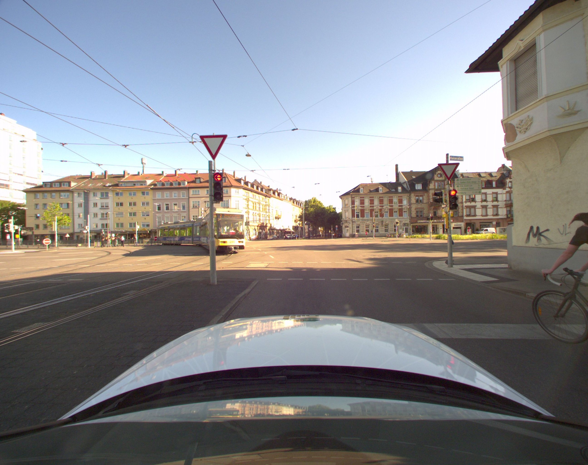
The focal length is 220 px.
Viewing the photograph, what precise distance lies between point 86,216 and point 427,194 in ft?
295

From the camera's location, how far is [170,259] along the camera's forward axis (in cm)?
1312

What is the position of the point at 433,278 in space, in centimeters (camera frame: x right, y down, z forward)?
(434, 149, 708)

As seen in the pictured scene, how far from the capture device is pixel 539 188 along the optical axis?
21.9 feet

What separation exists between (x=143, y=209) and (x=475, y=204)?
8695 cm

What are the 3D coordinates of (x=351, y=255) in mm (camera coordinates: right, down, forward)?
(3296, 1474, 13556)

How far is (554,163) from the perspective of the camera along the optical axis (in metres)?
6.26

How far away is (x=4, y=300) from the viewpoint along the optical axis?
490cm

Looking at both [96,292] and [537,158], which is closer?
[96,292]

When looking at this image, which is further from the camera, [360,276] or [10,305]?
[360,276]

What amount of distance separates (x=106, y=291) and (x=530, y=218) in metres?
12.5

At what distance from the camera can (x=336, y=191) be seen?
22.6 metres

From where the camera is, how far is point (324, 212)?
69534 mm

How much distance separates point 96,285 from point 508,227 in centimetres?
1332

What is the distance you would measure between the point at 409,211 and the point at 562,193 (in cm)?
5569

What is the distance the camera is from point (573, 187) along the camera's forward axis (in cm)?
585

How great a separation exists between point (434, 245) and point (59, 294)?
933 inches

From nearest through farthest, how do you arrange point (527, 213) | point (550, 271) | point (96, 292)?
point (550, 271), point (96, 292), point (527, 213)

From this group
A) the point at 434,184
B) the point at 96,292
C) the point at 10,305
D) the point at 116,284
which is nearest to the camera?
the point at 10,305

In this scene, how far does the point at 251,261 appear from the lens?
11.1 m

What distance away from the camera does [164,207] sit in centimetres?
5848

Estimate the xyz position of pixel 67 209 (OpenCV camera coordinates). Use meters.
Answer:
(-61.38, -5.61, 58.66)

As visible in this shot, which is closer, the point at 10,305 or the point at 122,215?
the point at 10,305
